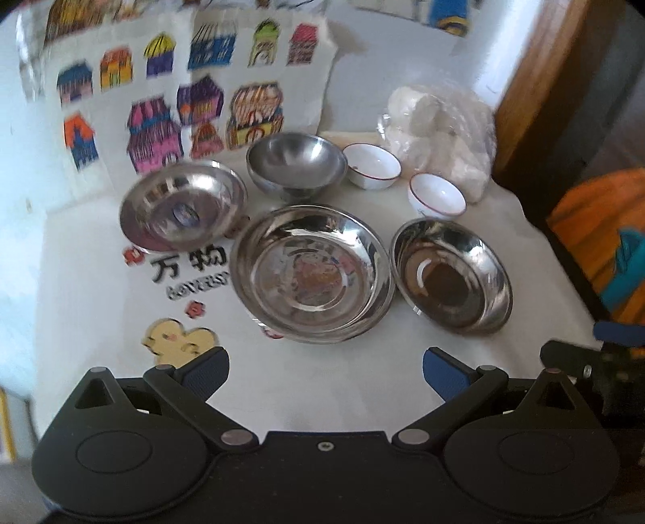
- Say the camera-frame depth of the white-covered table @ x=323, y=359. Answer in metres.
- The white-covered table @ x=323, y=359 sits 0.266 meters from the camera.
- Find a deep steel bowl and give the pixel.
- x=296, y=161
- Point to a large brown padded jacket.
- I can't spot any large brown padded jacket.
